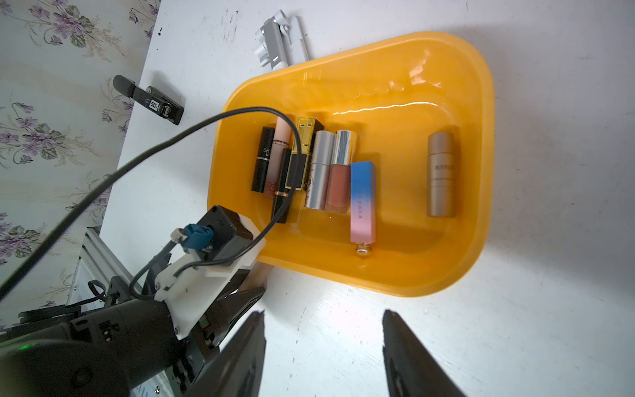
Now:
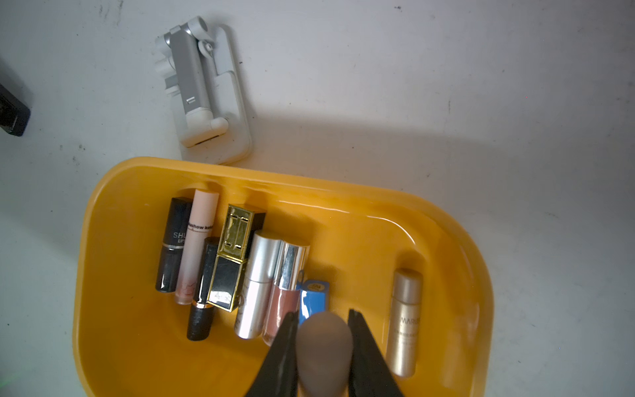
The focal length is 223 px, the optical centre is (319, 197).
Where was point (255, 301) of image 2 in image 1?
[319, 179]
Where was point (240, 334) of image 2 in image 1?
[309, 206]
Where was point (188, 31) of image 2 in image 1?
[274, 20]
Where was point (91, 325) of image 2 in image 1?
[218, 192]
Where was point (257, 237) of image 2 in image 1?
[318, 133]
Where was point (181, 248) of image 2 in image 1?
[268, 159]
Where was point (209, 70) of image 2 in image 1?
[286, 42]
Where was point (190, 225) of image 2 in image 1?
[274, 141]
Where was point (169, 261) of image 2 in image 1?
[261, 168]
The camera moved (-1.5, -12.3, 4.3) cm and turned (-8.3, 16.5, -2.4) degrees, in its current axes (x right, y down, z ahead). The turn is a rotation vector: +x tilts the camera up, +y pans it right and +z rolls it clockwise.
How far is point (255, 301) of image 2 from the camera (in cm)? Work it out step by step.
Same point in image 1: (319, 179)
Lens distortion: small, but non-square pixels can throw off triangulation
Estimated depth ≈ 16.7 cm
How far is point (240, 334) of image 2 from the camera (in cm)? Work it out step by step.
Same point in image 1: (309, 206)
Lens distortion: small, but non-square pixels can throw off triangulation
Estimated depth ≈ 16.9 cm
